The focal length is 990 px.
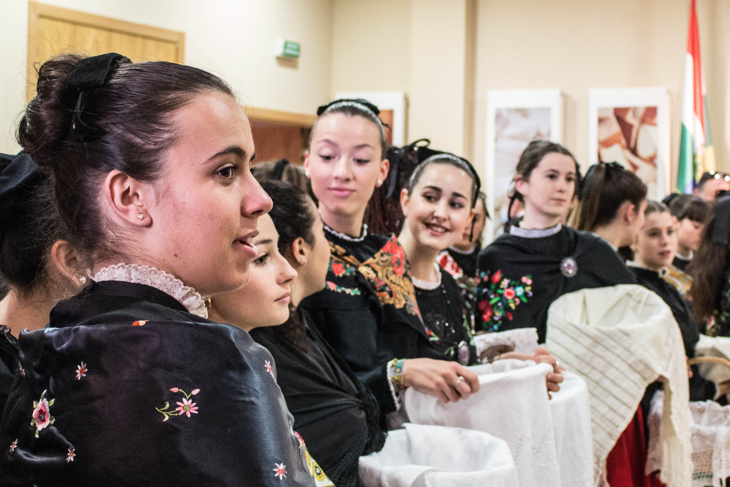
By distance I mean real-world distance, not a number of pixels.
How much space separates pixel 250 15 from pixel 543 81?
214 cm

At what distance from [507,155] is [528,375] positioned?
520 centimetres

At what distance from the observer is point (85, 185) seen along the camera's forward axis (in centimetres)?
100

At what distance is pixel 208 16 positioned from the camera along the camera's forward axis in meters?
6.53

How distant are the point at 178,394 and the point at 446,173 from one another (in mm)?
1671

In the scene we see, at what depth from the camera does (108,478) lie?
2.86ft

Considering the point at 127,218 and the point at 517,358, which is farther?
the point at 517,358

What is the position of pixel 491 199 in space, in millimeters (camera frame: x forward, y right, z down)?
(7205, 929, -320)

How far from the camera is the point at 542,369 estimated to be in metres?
2.02

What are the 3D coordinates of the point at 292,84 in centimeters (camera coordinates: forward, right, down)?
(739, -54, -118)

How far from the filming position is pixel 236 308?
1399 mm

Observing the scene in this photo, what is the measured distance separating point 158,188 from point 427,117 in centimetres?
641

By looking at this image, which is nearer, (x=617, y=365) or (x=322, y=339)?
(x=322, y=339)

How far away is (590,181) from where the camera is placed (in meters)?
3.31

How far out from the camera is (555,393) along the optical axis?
2.25 meters

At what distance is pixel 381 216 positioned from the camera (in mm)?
3258

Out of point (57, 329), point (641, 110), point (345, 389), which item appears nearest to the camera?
point (57, 329)

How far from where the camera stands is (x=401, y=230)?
8.70 ft

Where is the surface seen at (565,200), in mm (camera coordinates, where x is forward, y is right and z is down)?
(3021, 622, -132)

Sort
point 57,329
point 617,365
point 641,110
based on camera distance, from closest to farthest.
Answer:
point 57,329, point 617,365, point 641,110

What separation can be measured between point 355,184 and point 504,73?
5208mm

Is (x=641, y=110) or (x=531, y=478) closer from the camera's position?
(x=531, y=478)

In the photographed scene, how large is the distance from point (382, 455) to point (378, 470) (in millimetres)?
117
